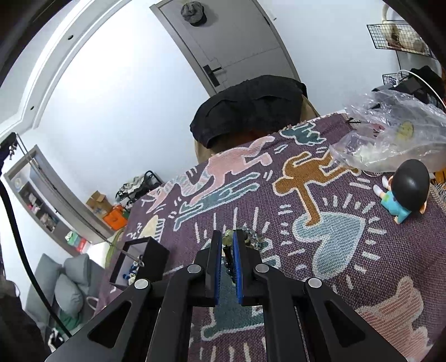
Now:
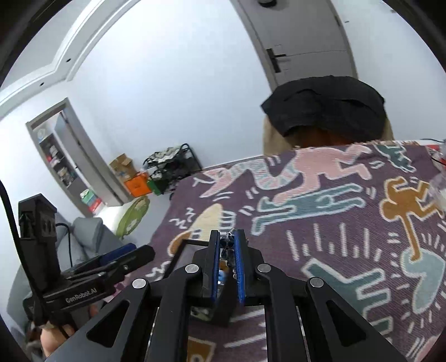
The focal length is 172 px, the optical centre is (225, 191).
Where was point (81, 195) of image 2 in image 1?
[66, 238]
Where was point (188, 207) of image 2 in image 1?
[138, 223]
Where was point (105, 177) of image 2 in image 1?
[85, 217]
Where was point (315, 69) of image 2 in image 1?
[252, 73]
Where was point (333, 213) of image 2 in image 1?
[230, 201]
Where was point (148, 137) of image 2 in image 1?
[115, 171]
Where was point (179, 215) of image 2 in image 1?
[132, 230]
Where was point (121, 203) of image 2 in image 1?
[105, 239]
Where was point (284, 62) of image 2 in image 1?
[221, 75]
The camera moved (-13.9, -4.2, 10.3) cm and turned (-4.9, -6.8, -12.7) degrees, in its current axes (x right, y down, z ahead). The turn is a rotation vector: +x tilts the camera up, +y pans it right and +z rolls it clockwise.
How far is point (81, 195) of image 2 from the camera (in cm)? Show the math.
Match in image 1: (66, 238)
Lens distortion: too large to triangulate
Estimated depth: about 254.1 cm
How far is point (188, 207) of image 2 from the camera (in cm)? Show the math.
Match in image 1: (138, 223)
Lens distortion: too large to triangulate
Estimated depth: about 43.9 cm
